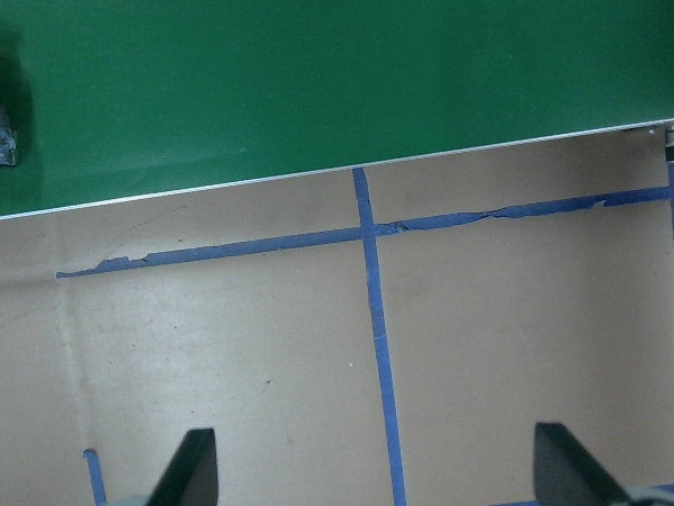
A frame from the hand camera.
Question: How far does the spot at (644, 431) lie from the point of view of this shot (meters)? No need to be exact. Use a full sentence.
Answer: From where the picture was taken, the spot at (644, 431) is about 0.42 meters away.

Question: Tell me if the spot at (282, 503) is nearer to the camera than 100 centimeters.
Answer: yep

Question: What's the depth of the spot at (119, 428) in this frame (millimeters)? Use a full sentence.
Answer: The estimated depth of the spot at (119, 428) from the camera is 428 millimeters.

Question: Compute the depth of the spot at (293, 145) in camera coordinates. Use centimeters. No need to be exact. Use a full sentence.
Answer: The depth of the spot at (293, 145) is 33 centimeters.

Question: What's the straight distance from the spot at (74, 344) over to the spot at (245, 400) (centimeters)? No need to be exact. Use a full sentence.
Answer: The distance from the spot at (74, 344) to the spot at (245, 400) is 15 centimeters.

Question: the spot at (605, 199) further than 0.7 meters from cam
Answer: nope

